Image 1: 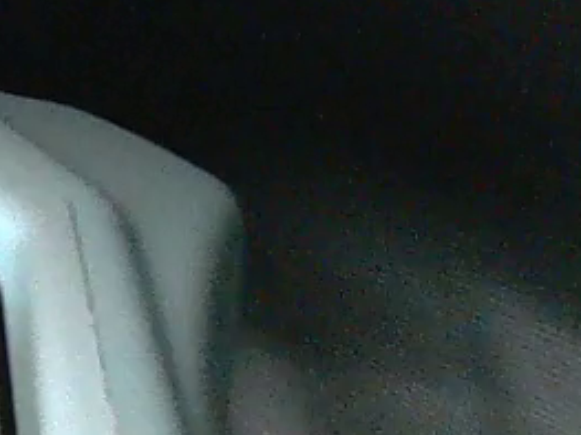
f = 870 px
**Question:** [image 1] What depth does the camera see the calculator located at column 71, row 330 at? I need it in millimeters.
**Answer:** 61 millimetres.

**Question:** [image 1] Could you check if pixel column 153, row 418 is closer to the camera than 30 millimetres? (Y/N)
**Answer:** N.

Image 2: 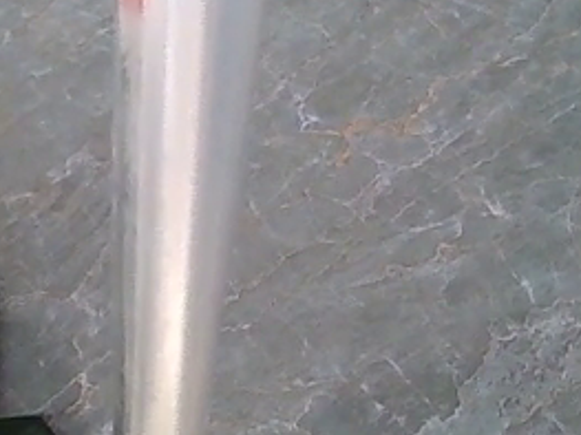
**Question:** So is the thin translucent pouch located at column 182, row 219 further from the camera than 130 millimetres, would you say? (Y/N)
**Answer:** N.

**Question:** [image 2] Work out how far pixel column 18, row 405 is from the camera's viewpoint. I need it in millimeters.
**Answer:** 369 millimetres.

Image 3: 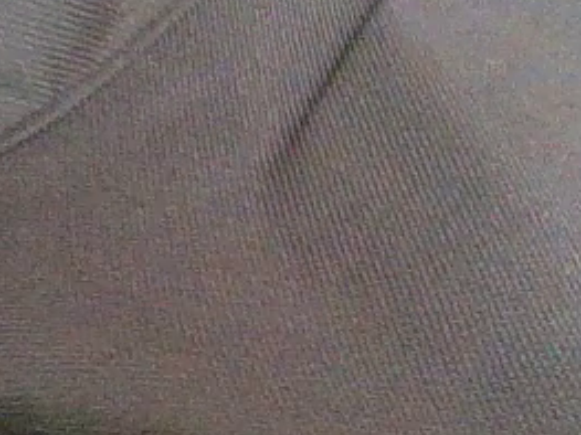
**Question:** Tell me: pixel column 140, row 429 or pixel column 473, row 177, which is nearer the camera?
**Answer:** Pixel column 140, row 429.

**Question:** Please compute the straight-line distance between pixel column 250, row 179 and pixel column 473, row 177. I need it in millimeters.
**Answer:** 38 millimetres.

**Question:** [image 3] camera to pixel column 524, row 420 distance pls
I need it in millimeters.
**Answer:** 138 millimetres.

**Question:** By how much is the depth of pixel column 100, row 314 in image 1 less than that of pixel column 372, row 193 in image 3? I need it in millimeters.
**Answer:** 90 millimetres.

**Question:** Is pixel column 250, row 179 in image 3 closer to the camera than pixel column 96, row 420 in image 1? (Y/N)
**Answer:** N.

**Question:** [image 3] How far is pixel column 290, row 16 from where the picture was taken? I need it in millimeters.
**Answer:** 175 millimetres.

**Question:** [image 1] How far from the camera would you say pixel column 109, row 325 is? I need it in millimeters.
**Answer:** 62 millimetres.

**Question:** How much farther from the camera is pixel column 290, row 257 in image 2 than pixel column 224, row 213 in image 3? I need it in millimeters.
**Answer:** 246 millimetres.

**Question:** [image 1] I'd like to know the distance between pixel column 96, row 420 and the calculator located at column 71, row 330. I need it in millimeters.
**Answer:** 8 millimetres.

